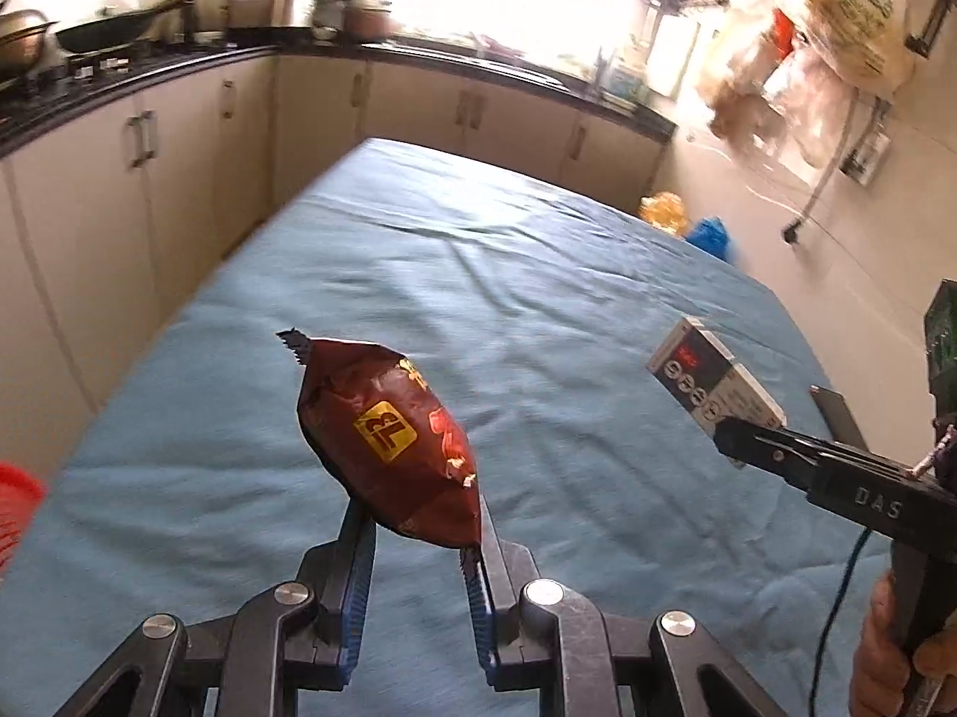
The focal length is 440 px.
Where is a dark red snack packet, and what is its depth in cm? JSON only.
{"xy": [374, 423], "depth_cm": 10.0}
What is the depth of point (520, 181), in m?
0.545
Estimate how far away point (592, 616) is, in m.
0.070
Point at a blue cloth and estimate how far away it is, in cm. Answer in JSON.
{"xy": [530, 299], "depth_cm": 34.0}
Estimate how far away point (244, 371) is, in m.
0.230
